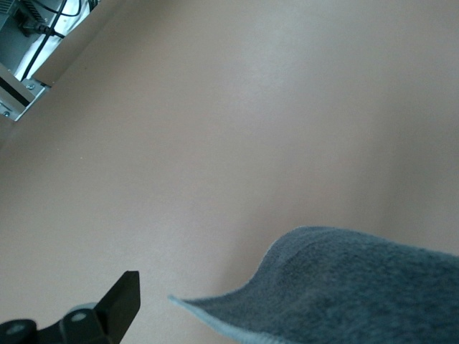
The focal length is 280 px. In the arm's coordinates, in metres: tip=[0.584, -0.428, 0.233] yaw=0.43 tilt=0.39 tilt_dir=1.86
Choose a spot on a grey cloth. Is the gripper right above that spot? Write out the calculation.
Grey cloth: at (327, 284)
Where the gripper would land: (215, 269)
Error right in the picture: about 0.066 m
Error up in the picture: about -0.004 m
Picture right, in the arm's axes = (cos(yaw), sin(yaw)) = (cos(0.43), sin(0.43)) = (0.909, 0.417)
Picture up, in the arm's axes = (-sin(yaw), cos(yaw)) = (-0.417, 0.909)
Move = error right * picture right + error up * picture up = 0.066 * (0.909, 0.417) + (-0.004) * (-0.417, 0.909) = (0.062, 0.024) m
Goal = tip + move = (0.584, -0.428) + (0.062, 0.024) = (0.646, -0.404) m
Length of the move = sqrt(0.062^2 + 0.024^2) = 0.066 m
Lined up (within 0.02 m)? 0.066 >= 0.02, so no
